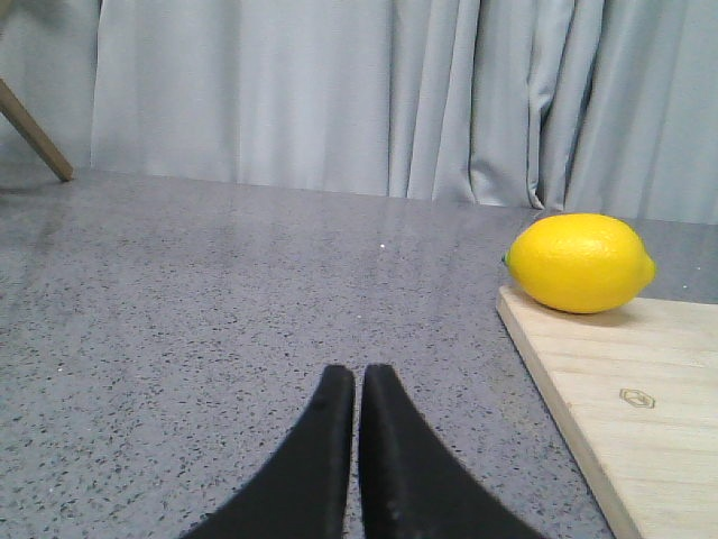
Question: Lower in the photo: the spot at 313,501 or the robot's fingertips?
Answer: the spot at 313,501

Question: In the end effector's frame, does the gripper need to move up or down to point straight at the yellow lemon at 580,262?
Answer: down

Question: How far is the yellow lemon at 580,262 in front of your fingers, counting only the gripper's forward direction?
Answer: 21.5 cm

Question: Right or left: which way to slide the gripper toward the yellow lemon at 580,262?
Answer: right

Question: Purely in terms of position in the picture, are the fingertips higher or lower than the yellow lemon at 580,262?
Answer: lower

